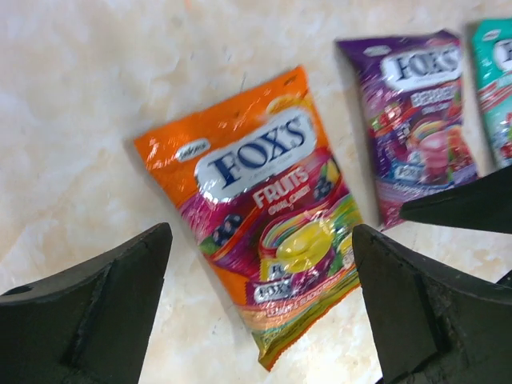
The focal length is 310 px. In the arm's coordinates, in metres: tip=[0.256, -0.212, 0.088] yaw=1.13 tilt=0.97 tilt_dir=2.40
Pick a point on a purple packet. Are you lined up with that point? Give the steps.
Purple packet: pixel (420, 120)
Going straight down, the gripper lands at: (227, 224)
Gap right in the image ~ 0.167 m
Gap up in the image ~ 0.084 m
Image right, in the arm's axes = (cos(yaw), sin(yaw)) = (cos(1.13), sin(1.13)) = (0.427, 0.904)
Image up, in the arm's axes = (-sin(yaw), cos(yaw)) = (-0.904, 0.427)
Move = gap right * image right + gap up * image up = 0.167 * (0.427, 0.904) + 0.084 * (-0.904, 0.427) = (-0.005, 0.187) m
Goal = tip + move = (0.256, -0.212) + (-0.005, 0.187) = (0.251, -0.025) m
Distance to move = sqrt((-0.005)**2 + 0.187**2) = 0.187 m
Lined up (within 0.02 m)? 0.187 >= 0.02, so no
